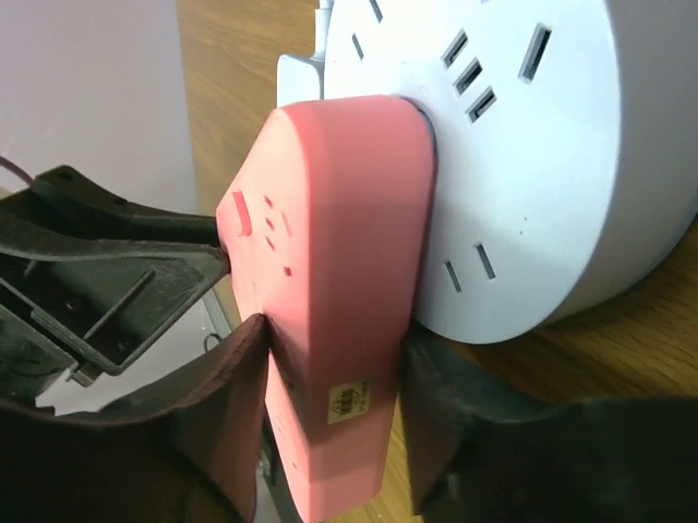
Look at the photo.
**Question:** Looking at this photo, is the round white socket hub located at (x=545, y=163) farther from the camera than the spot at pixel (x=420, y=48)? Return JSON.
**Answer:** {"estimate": false}

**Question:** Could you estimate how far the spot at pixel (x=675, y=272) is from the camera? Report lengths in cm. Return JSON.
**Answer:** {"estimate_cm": 8.3}

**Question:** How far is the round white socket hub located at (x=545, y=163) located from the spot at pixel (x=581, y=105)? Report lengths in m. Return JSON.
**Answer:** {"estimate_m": 0.011}

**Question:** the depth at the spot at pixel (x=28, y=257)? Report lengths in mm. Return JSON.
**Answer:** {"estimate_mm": 184}

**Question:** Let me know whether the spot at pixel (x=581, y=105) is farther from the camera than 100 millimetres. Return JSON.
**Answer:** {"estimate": false}

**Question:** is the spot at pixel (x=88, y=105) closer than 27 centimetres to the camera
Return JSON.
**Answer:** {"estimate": false}

